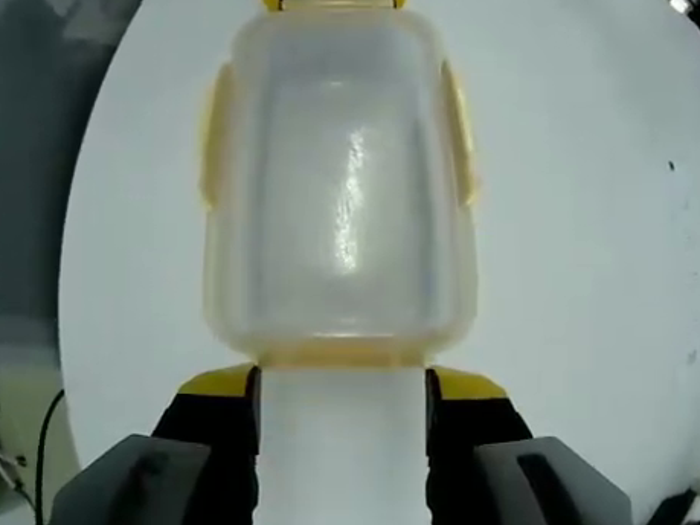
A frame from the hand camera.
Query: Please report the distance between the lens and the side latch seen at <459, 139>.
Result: 192 millimetres
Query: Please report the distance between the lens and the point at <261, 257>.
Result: 185 millimetres
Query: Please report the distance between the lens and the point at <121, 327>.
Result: 182 millimetres
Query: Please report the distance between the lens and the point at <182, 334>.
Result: 182 millimetres
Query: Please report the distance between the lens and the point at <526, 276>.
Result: 189 millimetres
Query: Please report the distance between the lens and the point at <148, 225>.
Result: 189 millimetres
